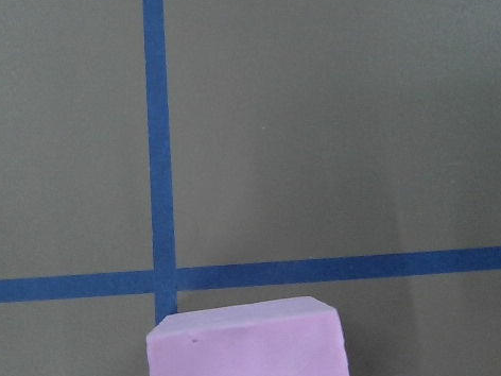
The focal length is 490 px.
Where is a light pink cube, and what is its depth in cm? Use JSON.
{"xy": [264, 362], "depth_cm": 15.7}
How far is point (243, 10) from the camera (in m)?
0.243
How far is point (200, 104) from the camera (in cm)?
23.5
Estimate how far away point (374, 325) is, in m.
0.217
